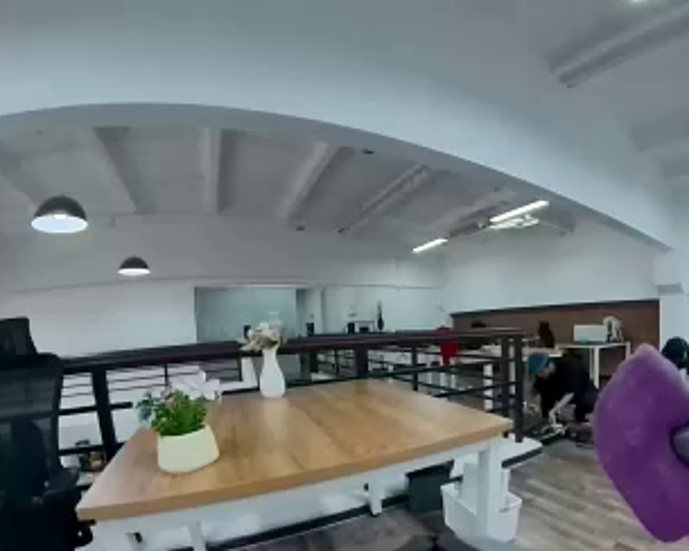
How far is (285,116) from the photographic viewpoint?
1849 millimetres

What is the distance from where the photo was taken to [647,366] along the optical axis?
0.180 m

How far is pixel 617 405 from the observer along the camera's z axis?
18.8 cm

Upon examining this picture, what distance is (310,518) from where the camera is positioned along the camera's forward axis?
1.480 meters

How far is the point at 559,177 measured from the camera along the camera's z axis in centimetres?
266.0

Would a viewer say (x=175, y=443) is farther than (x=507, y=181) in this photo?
No

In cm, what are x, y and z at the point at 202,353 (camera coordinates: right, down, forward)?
(-67.1, 33.8, 155.4)

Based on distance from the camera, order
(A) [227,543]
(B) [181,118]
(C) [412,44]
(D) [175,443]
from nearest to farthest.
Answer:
(D) [175,443] → (A) [227,543] → (B) [181,118] → (C) [412,44]

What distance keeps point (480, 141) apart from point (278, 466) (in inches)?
97.09

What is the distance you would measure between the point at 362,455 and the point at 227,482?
0.285 meters

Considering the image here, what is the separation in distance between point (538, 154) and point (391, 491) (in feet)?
9.308

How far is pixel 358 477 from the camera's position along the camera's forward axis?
638 mm

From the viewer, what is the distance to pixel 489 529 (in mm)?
755

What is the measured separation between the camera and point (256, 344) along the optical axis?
1.351m

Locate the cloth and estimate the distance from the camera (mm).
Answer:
(660, 443), 160 mm

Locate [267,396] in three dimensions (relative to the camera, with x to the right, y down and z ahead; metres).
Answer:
(-0.326, 0.479, 1.341)

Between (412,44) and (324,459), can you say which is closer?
(324,459)

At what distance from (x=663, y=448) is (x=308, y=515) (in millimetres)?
1792
